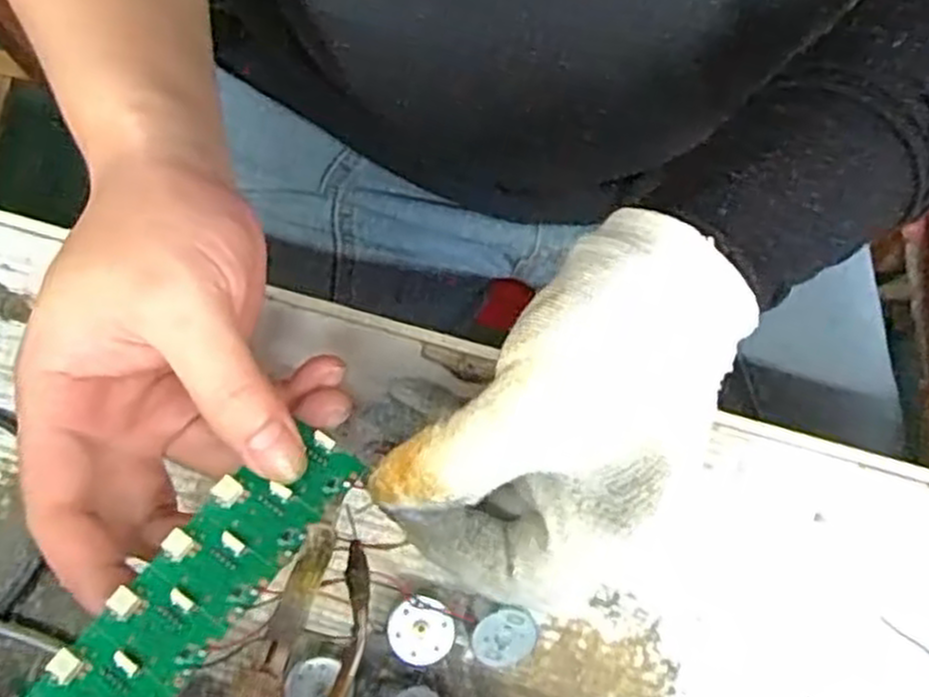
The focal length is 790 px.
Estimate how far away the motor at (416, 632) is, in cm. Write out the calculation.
Edge pixels: (420, 595), (420, 668)
Physical size ~ 2.6 cm
Size in pixels = 668 - 595 = 73 px
Distance from the camera = focal length * physical size / size in pixels = 790 * 2.6 / 73 = 28.1 cm
